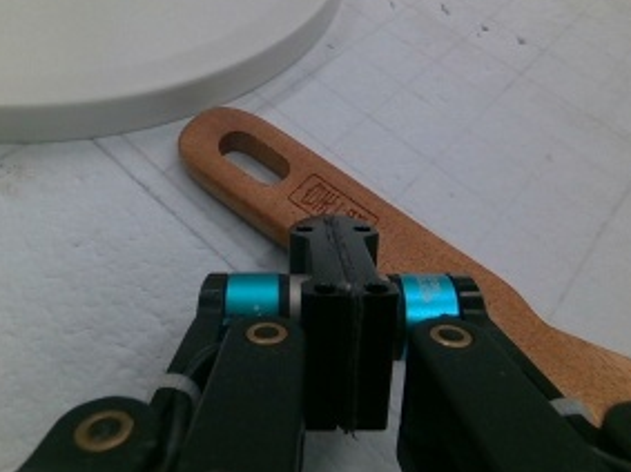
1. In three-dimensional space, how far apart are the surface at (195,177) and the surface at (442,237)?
About 6.6cm apart.
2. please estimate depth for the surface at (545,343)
Close to 10.1cm.
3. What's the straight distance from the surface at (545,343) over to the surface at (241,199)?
Roughly 7.3cm in a straight line.
